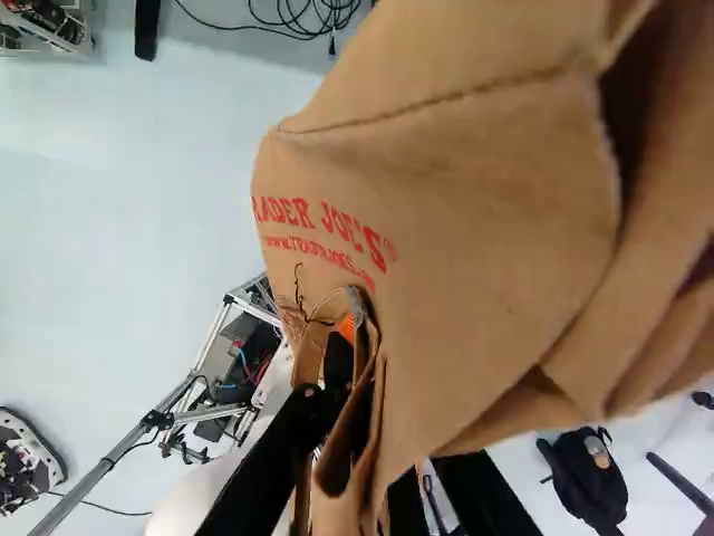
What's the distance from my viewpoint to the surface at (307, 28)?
99.8 cm.

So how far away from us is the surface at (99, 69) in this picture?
101.9 cm.

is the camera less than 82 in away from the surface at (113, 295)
Yes.

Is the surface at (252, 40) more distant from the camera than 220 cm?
No.

